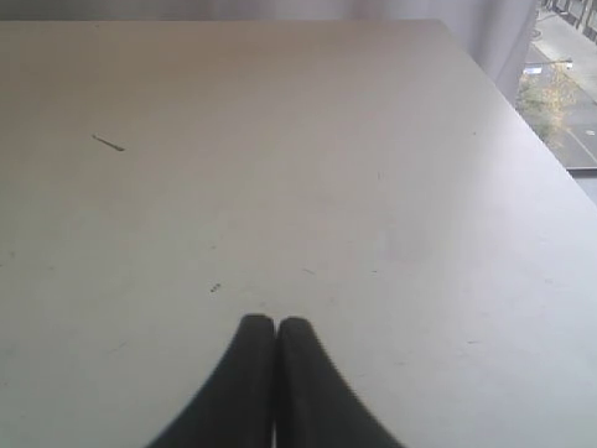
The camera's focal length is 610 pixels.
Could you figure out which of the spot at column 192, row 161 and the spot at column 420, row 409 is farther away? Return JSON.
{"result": "spot at column 192, row 161"}
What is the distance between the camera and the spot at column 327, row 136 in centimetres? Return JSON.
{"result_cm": 47.5}
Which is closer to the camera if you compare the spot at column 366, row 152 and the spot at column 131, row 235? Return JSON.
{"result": "spot at column 131, row 235"}
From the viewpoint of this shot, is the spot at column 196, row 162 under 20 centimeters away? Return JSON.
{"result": false}
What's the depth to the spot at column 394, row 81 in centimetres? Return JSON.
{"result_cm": 55.4}
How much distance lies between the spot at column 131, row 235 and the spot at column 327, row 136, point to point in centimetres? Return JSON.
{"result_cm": 17.6}
